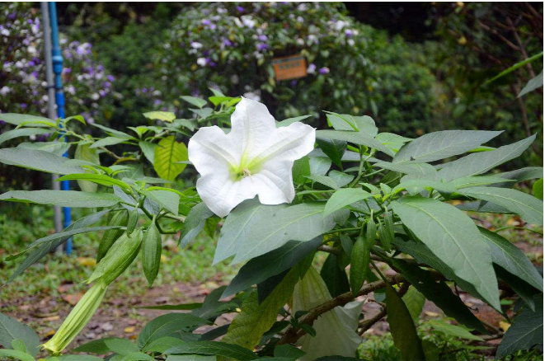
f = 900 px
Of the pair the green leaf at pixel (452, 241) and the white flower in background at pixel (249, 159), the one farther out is the white flower in background.
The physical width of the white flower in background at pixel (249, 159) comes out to 15.3 cm.
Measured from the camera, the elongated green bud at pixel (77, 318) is 114.7 cm away.
